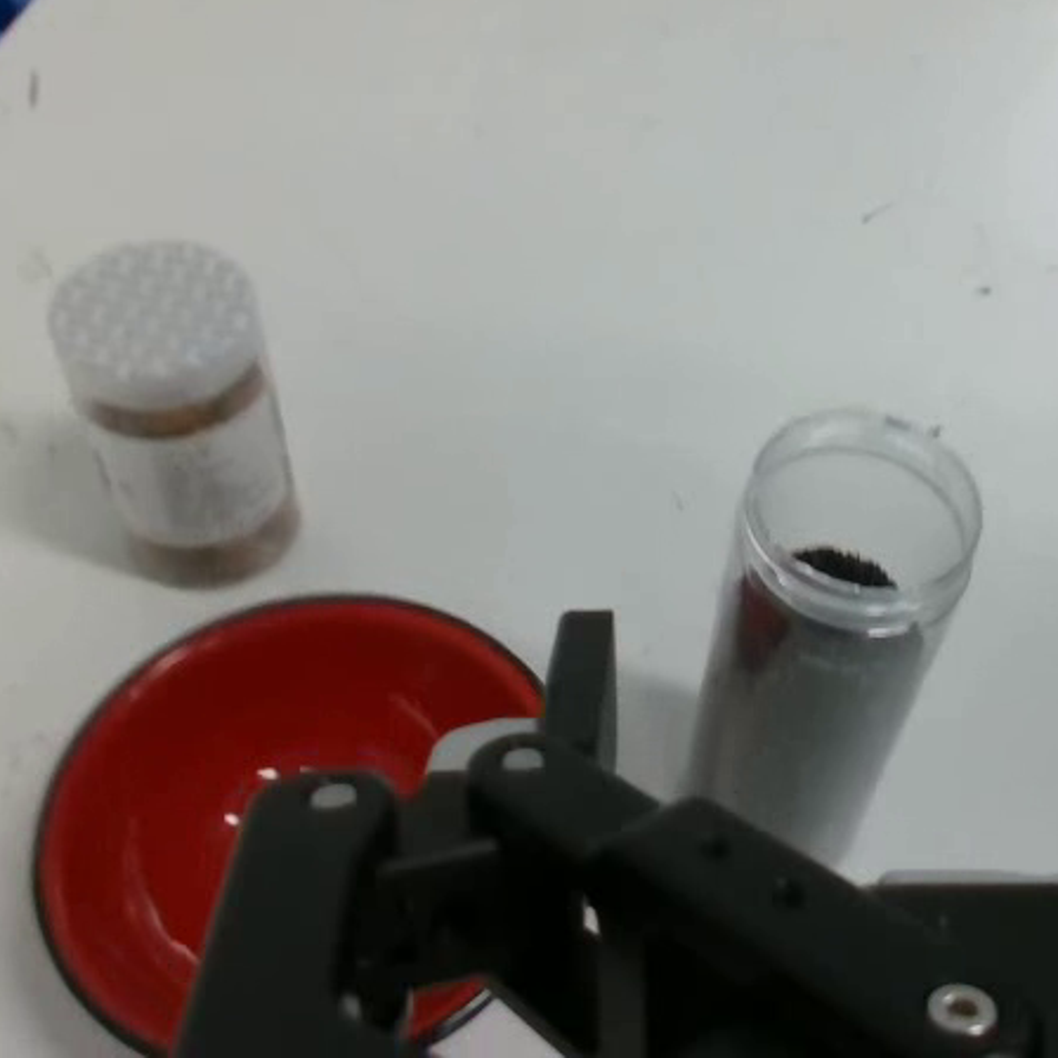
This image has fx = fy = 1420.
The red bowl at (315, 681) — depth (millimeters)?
477 millimeters
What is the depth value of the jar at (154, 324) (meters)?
0.461 meters
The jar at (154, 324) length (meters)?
0.128 meters
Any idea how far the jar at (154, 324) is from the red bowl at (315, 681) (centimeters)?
12.7 centimeters
